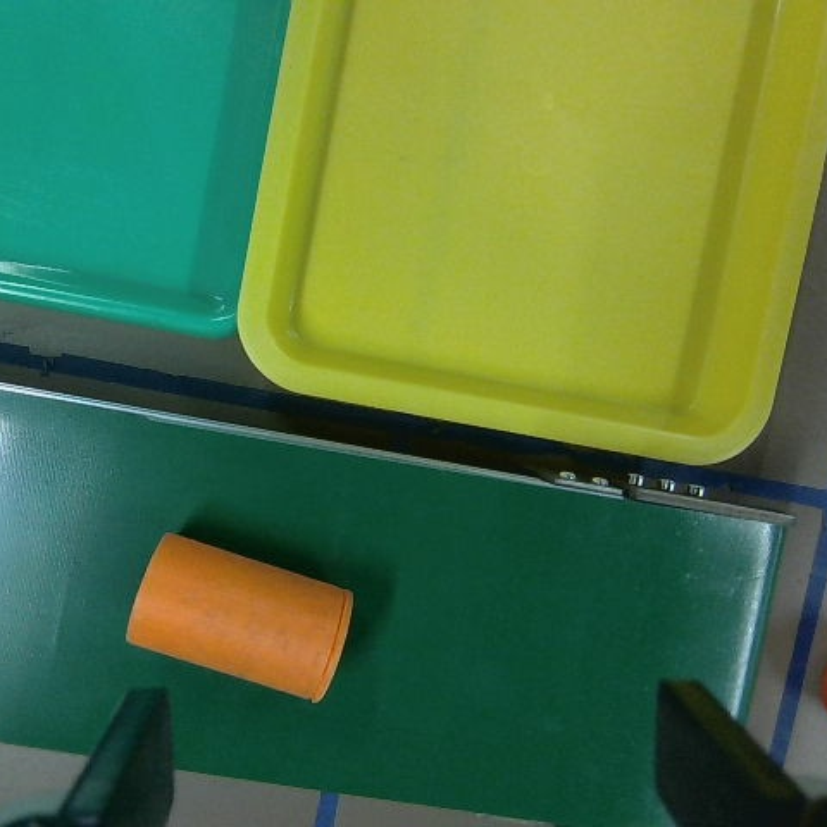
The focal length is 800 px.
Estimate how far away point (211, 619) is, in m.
0.315
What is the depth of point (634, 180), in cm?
40.3
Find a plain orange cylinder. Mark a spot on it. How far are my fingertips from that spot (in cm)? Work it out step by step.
Where the fingertips would meet: pixel (407, 702), depth ~ 16.0 cm
Plain orange cylinder: pixel (219, 610), depth ~ 31.6 cm
Ahead = object depth - fingertip depth = 31.6 - 16.0 = 15.6 cm
Right of the fingertips ~ -6.2 cm
Down from the fingertips ~ 2.0 cm
Total distance = sqrt(ahead**2 + right**2 + down**2) = sqrt(15.6**2 + (-6.2)**2 + 2.0**2) = 16.9 cm
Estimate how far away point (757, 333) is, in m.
0.385
